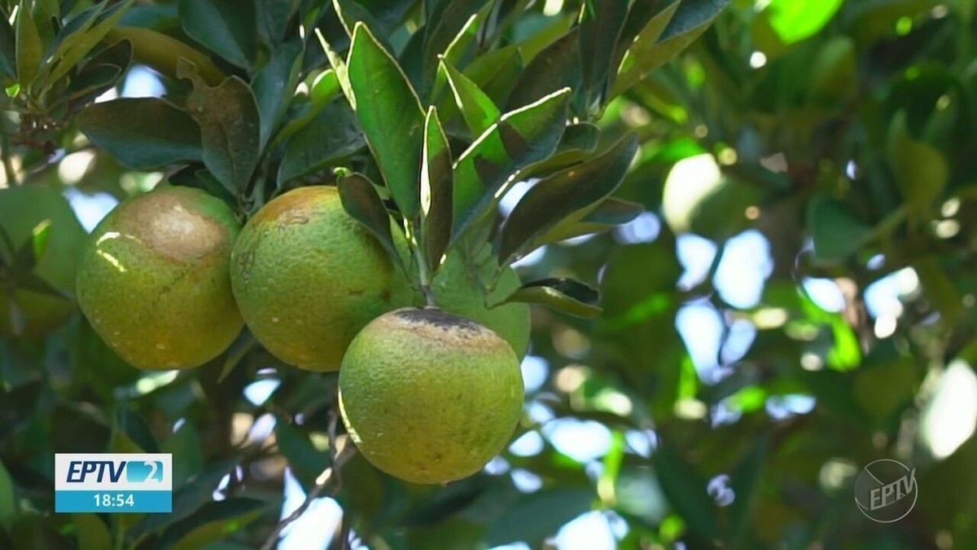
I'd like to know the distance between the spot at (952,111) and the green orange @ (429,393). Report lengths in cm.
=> 49.5 cm
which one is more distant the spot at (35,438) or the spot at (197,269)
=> the spot at (35,438)
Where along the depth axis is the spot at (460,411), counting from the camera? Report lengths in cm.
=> 74.0 cm
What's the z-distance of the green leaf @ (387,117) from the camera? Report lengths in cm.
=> 78.5 cm
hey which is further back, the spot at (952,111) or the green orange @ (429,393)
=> the spot at (952,111)
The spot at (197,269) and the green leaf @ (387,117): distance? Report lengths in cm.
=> 10.0 cm
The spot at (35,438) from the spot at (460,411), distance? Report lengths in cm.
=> 43.1 cm
